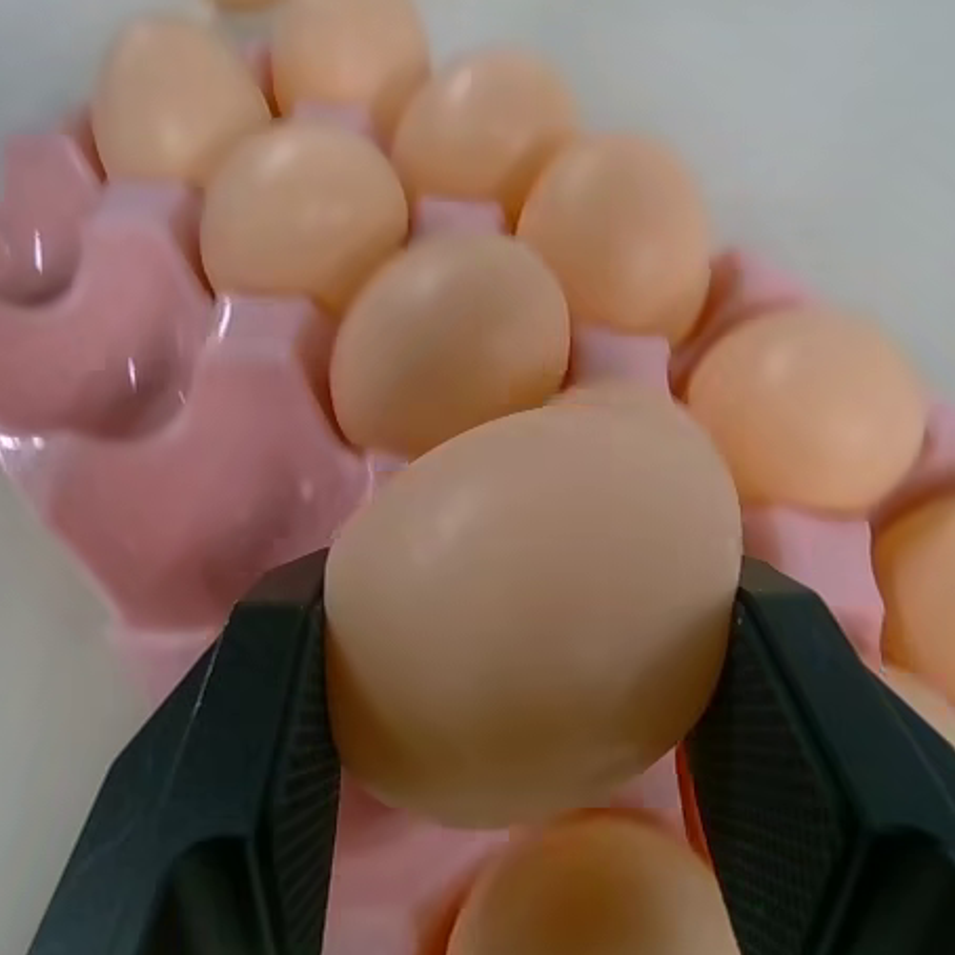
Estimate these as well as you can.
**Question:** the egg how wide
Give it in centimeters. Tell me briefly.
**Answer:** roughly 3.8 cm

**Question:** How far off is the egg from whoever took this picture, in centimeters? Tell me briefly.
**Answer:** Its depth is about 7.2 cm.

